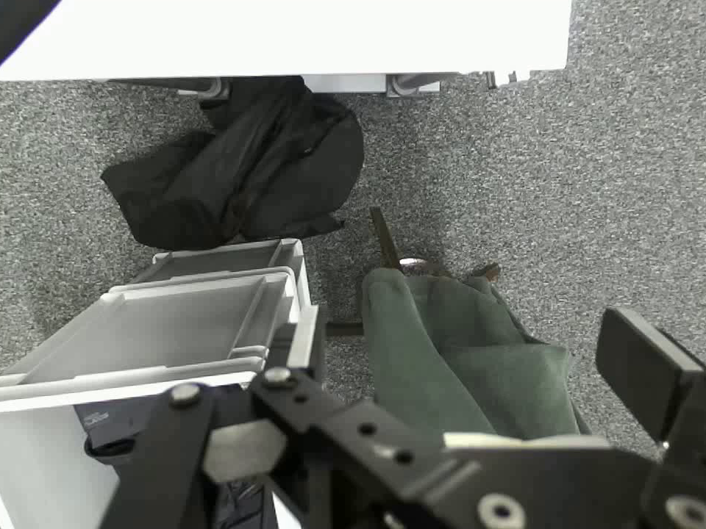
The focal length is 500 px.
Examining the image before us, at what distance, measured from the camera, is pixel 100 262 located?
1.349 m

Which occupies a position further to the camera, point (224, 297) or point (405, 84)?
point (405, 84)

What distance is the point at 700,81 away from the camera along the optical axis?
4.129ft

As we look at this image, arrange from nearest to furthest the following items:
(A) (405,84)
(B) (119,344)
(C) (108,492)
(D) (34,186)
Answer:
(B) (119,344), (C) (108,492), (A) (405,84), (D) (34,186)

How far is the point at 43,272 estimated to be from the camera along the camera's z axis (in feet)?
4.437

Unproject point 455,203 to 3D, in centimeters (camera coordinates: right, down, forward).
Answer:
(27.3, -16.1, 133.2)

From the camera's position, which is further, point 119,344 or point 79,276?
point 79,276

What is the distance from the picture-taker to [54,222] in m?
1.314

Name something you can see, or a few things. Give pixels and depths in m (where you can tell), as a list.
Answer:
- black garment (243, 173): 1.094 m
- white table (273, 37)
- dark green garment (442, 353)

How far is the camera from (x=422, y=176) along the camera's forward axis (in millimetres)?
1308

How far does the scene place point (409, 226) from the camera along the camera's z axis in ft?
4.416

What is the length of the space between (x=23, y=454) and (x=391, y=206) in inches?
36.72

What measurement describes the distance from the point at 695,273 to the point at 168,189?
1422mm

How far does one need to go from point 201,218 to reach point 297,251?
0.880ft

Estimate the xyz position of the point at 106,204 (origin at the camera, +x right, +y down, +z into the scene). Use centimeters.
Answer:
(-63.3, -15.4, 130.5)

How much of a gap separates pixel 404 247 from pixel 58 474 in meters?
0.907

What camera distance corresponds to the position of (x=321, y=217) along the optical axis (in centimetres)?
124.5

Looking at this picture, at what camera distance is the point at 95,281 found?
1.364 m
